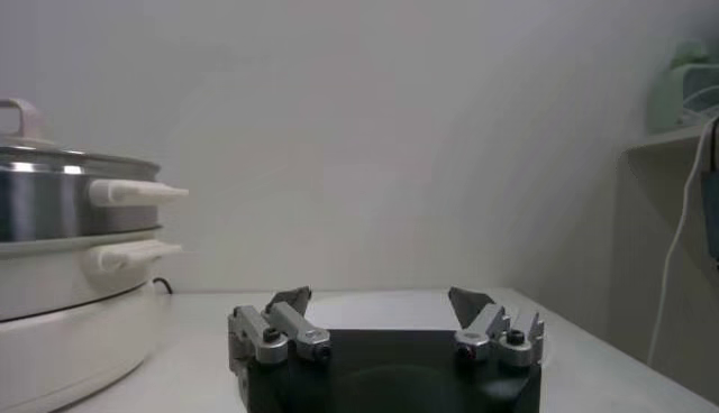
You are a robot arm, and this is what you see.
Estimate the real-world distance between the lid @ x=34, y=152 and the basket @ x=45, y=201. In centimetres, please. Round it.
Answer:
4 centimeters.
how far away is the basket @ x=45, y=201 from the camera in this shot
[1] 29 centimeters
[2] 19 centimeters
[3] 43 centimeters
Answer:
1
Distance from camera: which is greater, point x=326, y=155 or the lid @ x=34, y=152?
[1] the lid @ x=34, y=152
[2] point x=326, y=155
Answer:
2
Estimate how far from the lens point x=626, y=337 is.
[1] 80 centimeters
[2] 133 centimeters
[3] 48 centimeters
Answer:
1
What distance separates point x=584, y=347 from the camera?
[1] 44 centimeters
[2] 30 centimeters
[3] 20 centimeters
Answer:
1
